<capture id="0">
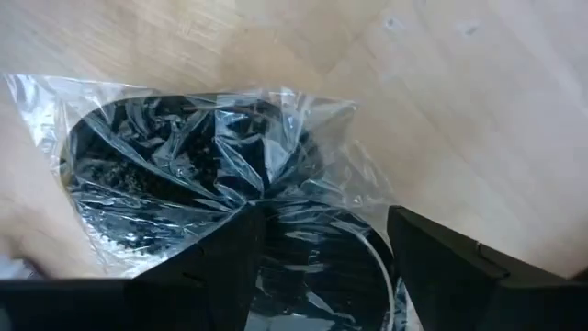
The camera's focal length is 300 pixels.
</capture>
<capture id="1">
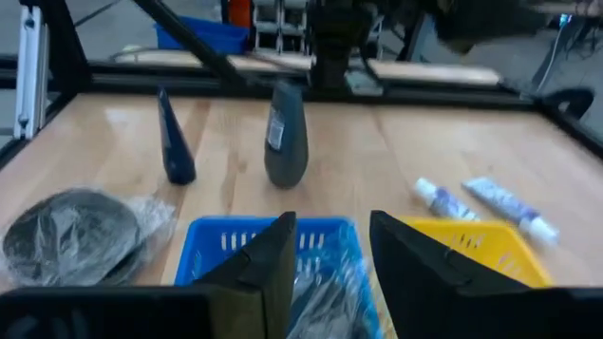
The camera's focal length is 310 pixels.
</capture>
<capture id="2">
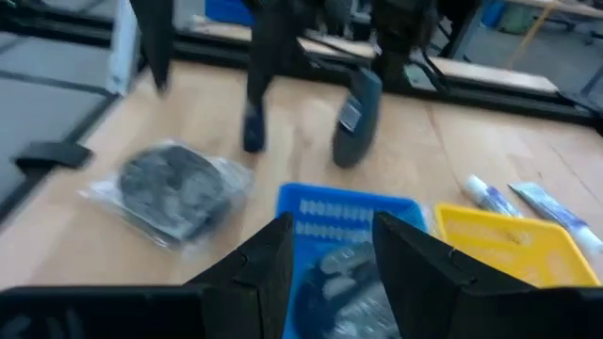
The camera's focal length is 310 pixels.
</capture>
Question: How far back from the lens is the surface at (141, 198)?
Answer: 0.268 meters

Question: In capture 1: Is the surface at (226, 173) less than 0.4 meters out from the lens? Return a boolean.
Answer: true

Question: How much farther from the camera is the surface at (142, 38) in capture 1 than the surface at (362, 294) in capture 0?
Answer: 2.450 meters

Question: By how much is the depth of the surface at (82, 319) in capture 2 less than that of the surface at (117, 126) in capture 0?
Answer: 0.068 meters

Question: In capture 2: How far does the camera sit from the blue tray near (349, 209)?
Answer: 0.246 meters

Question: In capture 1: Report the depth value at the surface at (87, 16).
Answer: 2.921 meters

